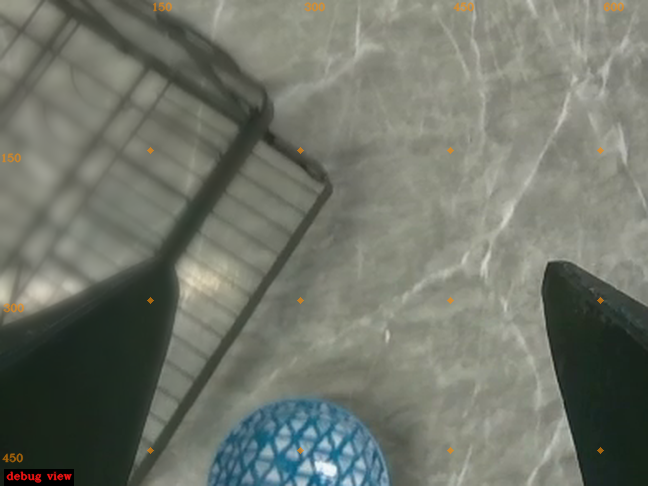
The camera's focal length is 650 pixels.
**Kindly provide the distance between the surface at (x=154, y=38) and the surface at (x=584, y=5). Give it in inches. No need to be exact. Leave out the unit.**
14

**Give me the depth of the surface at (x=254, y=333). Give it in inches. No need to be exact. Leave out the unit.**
20

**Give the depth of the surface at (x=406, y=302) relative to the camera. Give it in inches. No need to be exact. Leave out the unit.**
19

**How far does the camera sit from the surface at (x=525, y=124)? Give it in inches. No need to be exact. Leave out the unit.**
20

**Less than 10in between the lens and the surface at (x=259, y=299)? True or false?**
False

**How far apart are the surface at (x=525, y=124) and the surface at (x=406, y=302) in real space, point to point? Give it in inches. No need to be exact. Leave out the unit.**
7

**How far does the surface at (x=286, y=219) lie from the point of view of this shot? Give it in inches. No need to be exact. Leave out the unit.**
20

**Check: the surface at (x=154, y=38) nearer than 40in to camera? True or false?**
True

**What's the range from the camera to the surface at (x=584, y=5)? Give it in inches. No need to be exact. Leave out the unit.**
20

